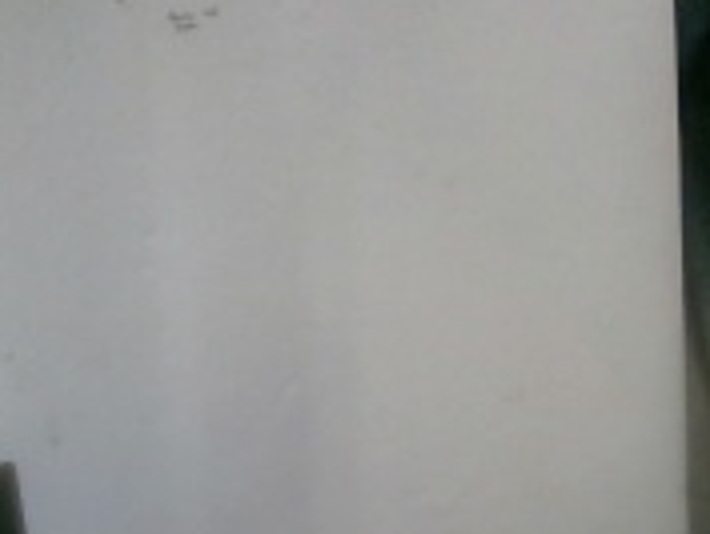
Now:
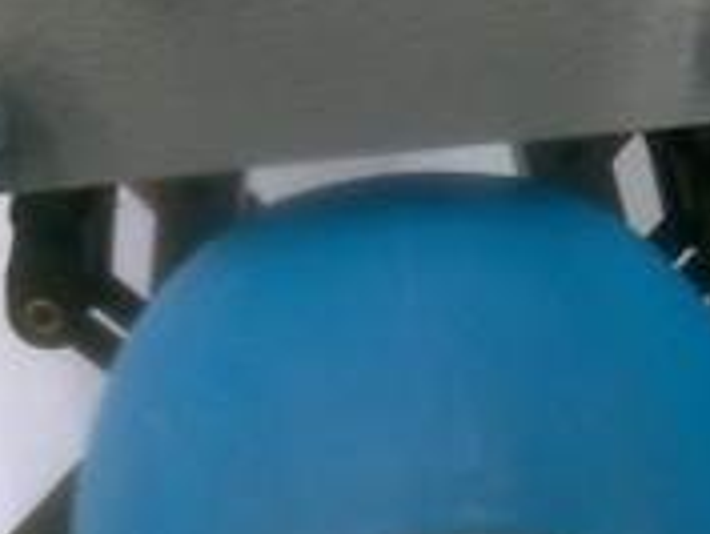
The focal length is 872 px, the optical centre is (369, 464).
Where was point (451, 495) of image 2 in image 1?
out of view
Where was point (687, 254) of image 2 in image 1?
moved
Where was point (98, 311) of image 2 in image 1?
moved
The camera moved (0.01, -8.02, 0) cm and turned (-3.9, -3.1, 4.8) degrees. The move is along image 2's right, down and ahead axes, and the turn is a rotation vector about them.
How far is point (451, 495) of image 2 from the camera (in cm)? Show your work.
Same point in image 1: out of view, so can't triangulate
Estimated depth ≈ 6.5 cm
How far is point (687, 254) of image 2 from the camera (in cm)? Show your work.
Same point in image 1: it moved, so can't triangulate
Estimated depth ≈ 12.0 cm
